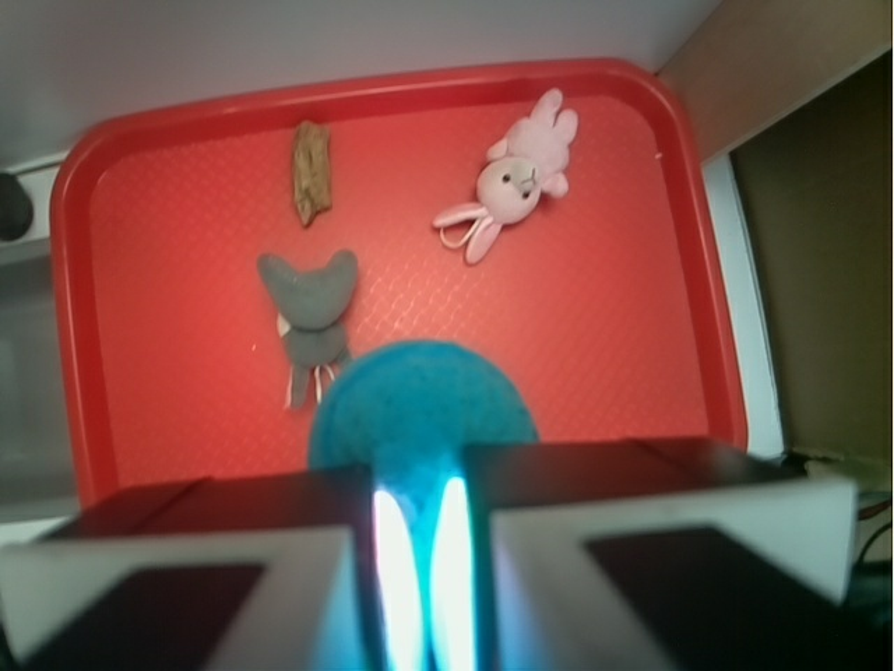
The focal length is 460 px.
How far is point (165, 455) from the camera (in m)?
0.280
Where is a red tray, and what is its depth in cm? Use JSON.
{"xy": [602, 350], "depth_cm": 30.0}
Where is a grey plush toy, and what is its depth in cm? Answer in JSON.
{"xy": [310, 301], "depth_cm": 24.9}
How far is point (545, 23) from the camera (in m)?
0.262
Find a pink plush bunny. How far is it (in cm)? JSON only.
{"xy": [516, 178], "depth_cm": 27.8}
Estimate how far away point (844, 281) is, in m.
0.257
